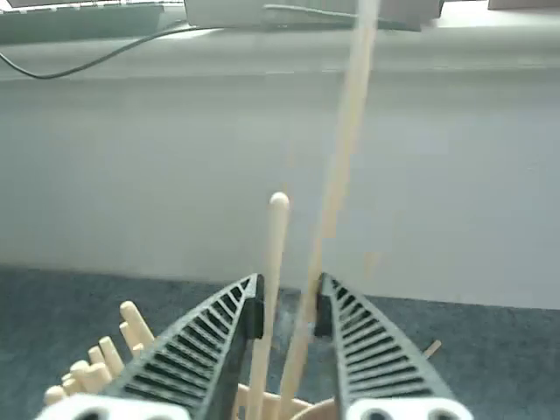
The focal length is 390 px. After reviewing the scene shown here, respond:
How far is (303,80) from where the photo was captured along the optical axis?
1.031ft

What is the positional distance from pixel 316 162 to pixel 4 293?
1.410 feet

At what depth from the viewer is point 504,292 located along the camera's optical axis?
397 millimetres

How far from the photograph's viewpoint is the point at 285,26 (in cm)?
28.7

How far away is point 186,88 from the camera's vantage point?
0.340 meters

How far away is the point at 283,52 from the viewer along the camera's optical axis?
28.8cm

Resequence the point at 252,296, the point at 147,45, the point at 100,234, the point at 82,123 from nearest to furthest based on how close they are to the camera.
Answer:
the point at 252,296 → the point at 147,45 → the point at 82,123 → the point at 100,234

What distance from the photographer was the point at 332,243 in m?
0.408

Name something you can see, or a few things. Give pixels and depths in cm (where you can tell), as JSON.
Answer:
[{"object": "dark cable", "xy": [105, 57]}, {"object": "pale wall", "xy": [131, 175], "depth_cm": 41.3}]

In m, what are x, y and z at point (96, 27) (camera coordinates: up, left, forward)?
(0.149, 0.158, 0.323)

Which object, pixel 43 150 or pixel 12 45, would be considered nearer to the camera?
pixel 12 45

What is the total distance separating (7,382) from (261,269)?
266mm

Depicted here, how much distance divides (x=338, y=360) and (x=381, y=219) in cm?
29.9

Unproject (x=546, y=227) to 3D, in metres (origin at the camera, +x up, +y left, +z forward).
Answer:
(-0.014, -0.226, 0.349)

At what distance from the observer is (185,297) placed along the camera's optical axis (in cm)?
46.0

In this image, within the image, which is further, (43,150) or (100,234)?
(100,234)

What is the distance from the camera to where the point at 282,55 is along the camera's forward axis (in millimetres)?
290

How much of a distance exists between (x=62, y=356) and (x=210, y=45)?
335 millimetres
